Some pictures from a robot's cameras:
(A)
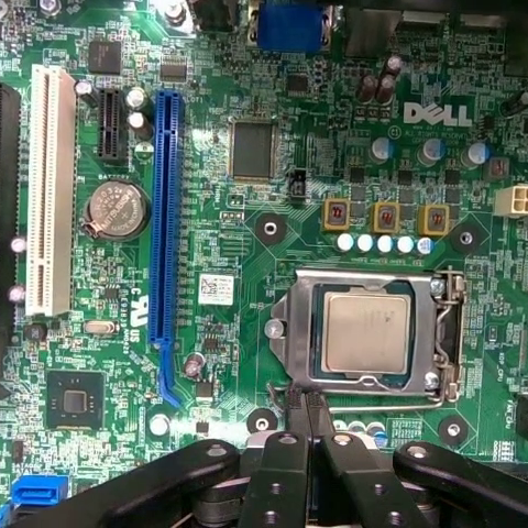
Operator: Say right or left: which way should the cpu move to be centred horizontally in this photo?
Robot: left
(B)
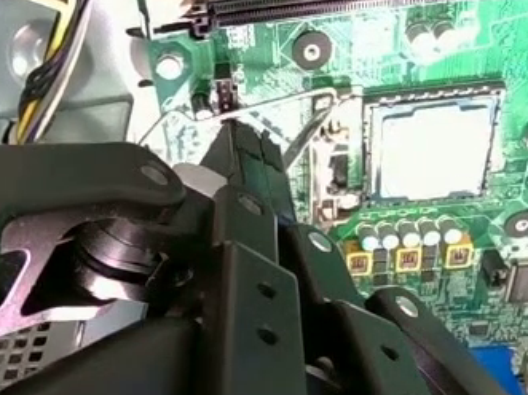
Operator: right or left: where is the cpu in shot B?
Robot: right
